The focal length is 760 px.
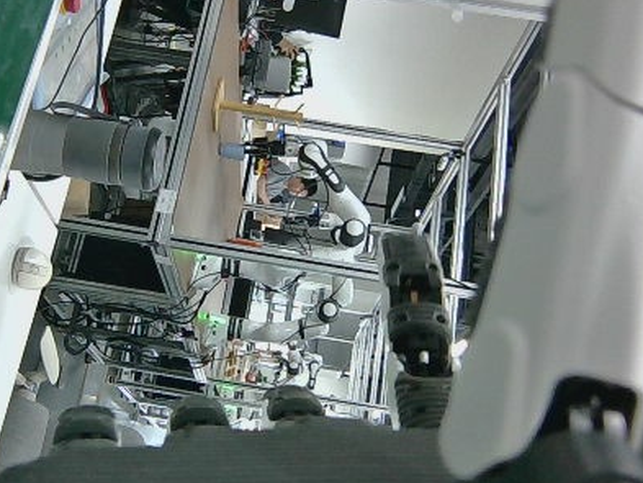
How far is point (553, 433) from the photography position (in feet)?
0.373

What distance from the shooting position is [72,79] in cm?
109.9

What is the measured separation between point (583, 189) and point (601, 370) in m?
0.027

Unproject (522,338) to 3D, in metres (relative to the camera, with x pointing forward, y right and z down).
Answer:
(0.119, 0.030, 0.015)

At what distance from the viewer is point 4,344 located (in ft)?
3.533

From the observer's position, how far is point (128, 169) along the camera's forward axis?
830 mm

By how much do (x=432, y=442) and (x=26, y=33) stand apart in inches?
8.98

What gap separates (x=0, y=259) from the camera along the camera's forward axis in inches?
40.07

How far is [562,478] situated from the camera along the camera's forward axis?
4.28 inches

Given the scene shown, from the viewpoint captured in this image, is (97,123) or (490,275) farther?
(97,123)

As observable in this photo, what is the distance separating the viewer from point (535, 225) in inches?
4.77

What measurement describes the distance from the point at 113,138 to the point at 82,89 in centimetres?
37.8

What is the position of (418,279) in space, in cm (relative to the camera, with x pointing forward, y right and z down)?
(24.9, 3.1, 1.2)

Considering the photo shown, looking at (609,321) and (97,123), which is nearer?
(609,321)

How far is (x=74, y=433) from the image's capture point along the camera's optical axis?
199 millimetres

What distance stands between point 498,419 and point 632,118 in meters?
0.049

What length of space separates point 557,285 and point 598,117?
26 millimetres

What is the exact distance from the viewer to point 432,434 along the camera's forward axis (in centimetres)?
15.5

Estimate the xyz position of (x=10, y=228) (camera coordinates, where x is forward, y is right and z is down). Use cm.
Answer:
(103.9, -44.0, -1.8)

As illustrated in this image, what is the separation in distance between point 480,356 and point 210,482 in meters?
0.050

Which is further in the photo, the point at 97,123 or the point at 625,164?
the point at 97,123
